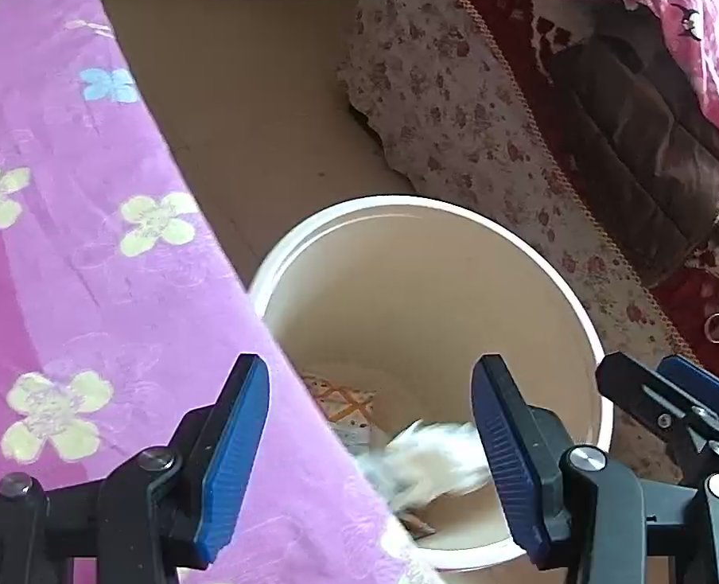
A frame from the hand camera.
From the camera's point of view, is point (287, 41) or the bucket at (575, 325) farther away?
point (287, 41)
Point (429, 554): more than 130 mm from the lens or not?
yes
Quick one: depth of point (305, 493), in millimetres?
156 mm
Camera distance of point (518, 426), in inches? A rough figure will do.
4 in
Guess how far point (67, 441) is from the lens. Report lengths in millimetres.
137 mm
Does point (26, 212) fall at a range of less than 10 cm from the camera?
no
